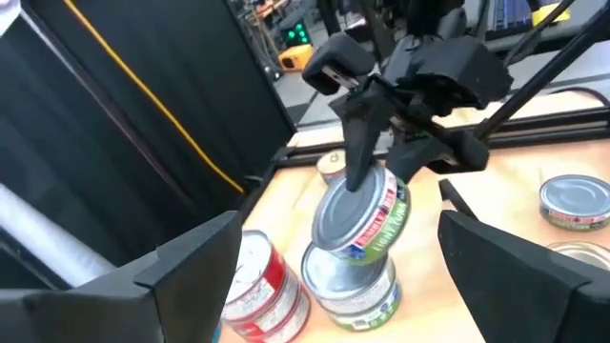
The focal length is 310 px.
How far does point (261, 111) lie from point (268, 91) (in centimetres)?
12.9

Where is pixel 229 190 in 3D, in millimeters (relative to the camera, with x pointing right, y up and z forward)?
(-531, -105, 2093)

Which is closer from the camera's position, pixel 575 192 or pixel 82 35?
pixel 575 192

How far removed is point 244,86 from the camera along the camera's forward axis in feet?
5.864

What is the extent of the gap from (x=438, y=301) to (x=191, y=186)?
1.922 m

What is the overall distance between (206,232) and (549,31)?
3.114 feet

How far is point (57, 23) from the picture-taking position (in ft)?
4.805

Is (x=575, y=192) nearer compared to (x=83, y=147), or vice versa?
(x=575, y=192)

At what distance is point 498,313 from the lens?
0.077 m

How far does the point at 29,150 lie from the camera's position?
1.118 meters

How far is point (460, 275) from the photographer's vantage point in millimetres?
92

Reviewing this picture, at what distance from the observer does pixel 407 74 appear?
0.259 meters

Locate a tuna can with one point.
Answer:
[351,278]

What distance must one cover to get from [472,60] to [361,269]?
190 mm

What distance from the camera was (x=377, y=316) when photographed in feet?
0.937

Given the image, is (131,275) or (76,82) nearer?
(131,275)

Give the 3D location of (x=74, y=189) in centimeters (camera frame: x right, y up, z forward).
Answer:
(-93.2, -5.8, 122.3)

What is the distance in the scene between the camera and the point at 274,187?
32.78 inches
